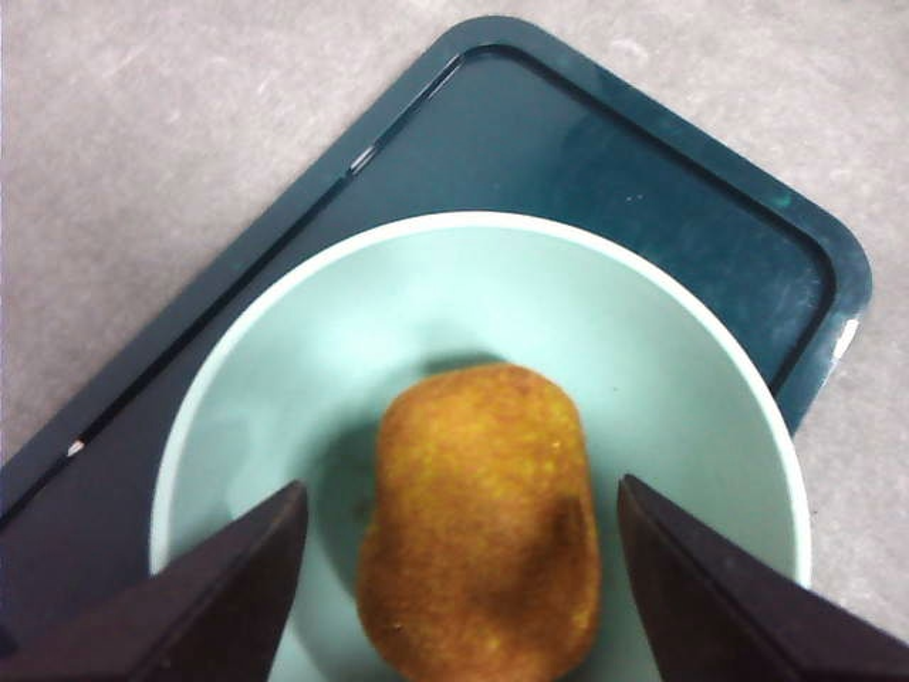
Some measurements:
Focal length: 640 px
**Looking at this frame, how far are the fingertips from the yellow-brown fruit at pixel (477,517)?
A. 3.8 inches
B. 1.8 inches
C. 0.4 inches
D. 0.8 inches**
C. 0.4 inches

